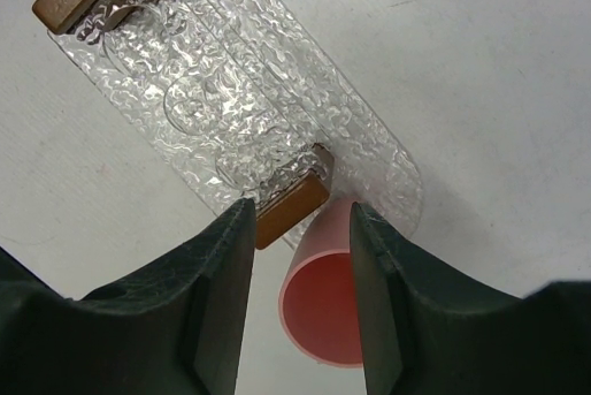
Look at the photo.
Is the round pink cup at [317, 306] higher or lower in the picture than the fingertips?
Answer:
lower
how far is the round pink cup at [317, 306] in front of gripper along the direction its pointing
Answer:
1.2 in
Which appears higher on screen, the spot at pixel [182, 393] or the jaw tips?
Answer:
the jaw tips
